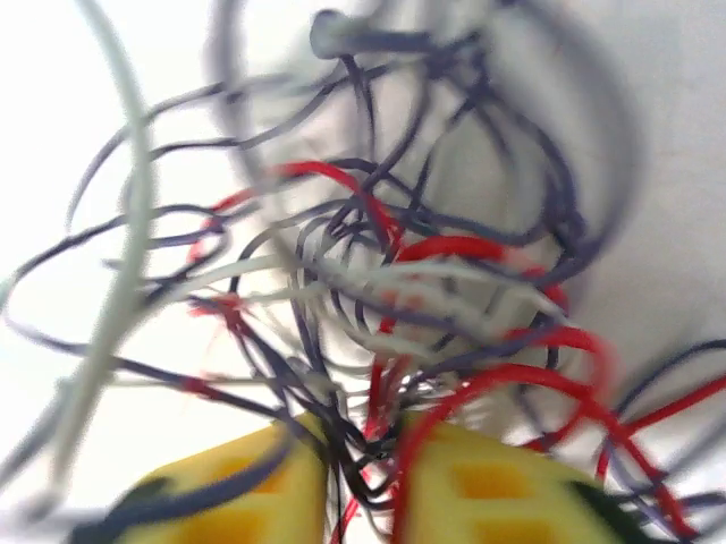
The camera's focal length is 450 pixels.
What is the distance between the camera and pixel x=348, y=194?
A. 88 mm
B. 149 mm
A.

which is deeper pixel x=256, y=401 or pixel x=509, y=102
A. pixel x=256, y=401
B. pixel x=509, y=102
A.

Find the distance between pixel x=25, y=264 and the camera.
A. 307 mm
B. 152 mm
B.

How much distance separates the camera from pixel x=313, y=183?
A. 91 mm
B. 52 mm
A.

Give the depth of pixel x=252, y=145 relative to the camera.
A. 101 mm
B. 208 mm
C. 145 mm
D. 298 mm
A.

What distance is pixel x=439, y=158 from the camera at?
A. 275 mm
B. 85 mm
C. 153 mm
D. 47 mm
B.

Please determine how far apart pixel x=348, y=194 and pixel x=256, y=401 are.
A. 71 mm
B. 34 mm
A.

